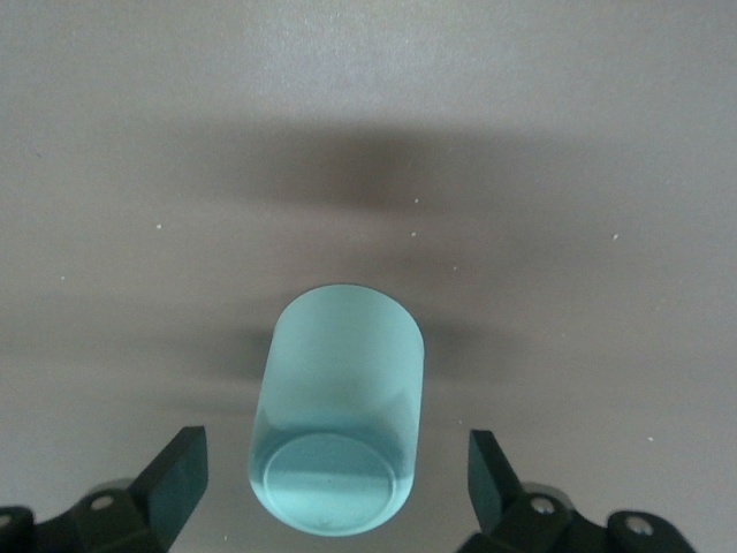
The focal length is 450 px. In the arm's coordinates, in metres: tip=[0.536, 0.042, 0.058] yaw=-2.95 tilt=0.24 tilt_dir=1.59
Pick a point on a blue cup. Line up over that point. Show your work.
Blue cup: pixel (336, 426)
Going straight down, the gripper lands at: (342, 440)
Offset right in the picture ≈ 0.000 m
Offset up in the picture ≈ 0.021 m
Picture right, in the arm's axes = (cos(yaw), sin(yaw)) = (cos(-2.95), sin(-2.95)) = (-0.982, -0.190)
Picture up, in the arm's axes = (-sin(yaw), cos(yaw)) = (0.190, -0.982)
Move = offset right × picture right + offset up × picture up = 0.000 × (-0.982, -0.190) + 0.021 × (0.190, -0.982) = (0.004, -0.021) m
Goal = tip + move = (0.536, 0.042) + (0.004, -0.021) = (0.540, 0.021) m
Length of the move = √(0.004² + (-0.021)²) = 0.021 m
Already lined up (within 0.02 m)? 0.021 ≥ 0.02, so no
